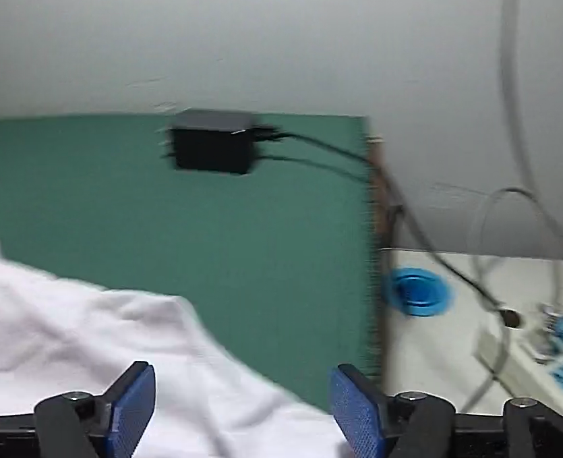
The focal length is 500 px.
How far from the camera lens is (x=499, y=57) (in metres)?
0.431

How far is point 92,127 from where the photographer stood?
0.462 metres

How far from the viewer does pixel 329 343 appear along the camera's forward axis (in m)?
0.232

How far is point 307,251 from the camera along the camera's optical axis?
0.291 metres

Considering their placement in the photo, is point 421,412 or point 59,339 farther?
point 59,339

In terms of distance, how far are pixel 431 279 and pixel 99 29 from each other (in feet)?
1.398

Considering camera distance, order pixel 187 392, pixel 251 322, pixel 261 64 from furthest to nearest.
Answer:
1. pixel 261 64
2. pixel 251 322
3. pixel 187 392

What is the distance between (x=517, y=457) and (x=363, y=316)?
0.598 feet

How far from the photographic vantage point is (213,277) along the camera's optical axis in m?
0.272

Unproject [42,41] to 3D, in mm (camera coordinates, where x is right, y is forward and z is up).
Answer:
(-266, 485, 214)

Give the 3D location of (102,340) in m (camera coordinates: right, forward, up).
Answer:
(-0.083, 0.218, -0.052)

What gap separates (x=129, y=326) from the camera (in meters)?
0.228

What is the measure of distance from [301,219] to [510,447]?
0.257 m

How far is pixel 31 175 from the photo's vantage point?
1.254 ft

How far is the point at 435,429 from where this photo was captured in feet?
0.259

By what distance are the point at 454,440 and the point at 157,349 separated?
0.548 feet

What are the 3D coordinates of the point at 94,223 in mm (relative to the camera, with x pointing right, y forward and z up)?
(-126, 320, 4)

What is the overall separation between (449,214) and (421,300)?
0.128m

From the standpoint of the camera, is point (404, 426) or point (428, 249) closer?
point (404, 426)

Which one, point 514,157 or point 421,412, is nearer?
point 421,412

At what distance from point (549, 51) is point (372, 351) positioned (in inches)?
14.58

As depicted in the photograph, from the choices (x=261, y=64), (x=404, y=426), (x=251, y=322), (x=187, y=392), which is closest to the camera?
(x=404, y=426)

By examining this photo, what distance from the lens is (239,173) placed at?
0.376 metres
